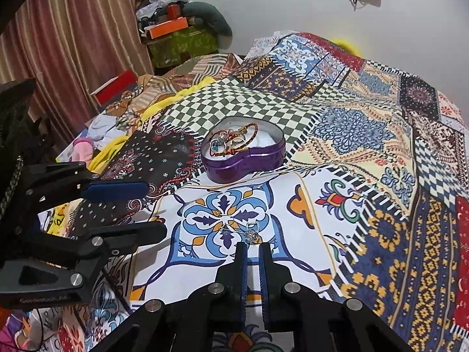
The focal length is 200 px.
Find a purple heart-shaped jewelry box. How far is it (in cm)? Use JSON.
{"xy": [258, 158], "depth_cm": 22.4}
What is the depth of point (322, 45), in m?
0.472
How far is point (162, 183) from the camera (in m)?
0.236
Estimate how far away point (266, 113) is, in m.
0.306
